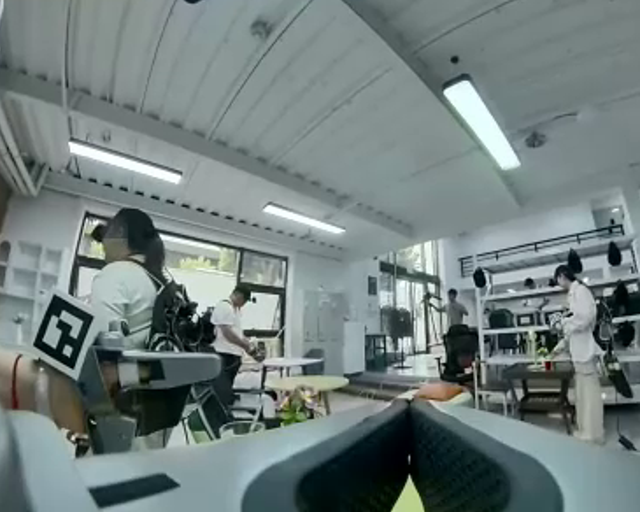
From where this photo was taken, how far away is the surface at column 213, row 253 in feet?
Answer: 16.3 ft
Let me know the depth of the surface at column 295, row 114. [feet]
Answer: 7.8 ft
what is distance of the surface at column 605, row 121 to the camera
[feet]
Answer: 4.6 ft
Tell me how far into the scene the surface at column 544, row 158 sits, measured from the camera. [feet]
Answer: 7.2 ft
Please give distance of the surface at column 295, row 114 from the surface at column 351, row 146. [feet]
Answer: 2.2 ft
